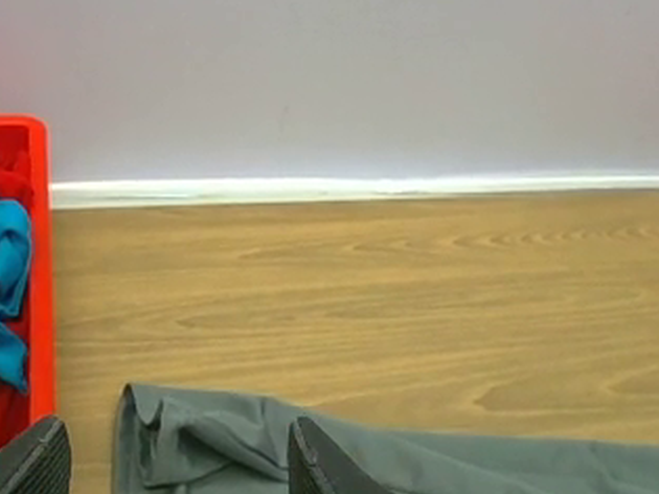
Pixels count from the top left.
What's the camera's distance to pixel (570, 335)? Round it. Roughly 0.67 m
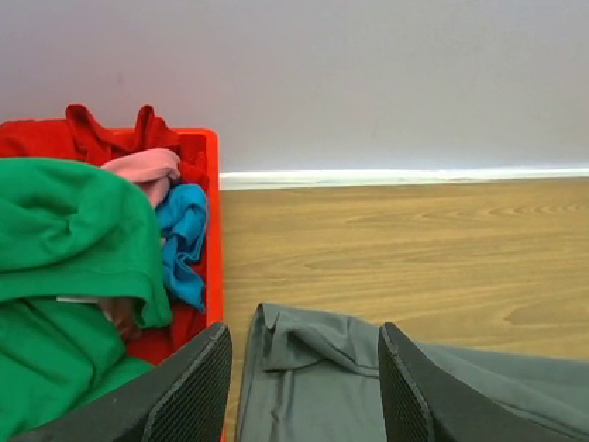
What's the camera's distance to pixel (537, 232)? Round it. Roughly 0.67 m
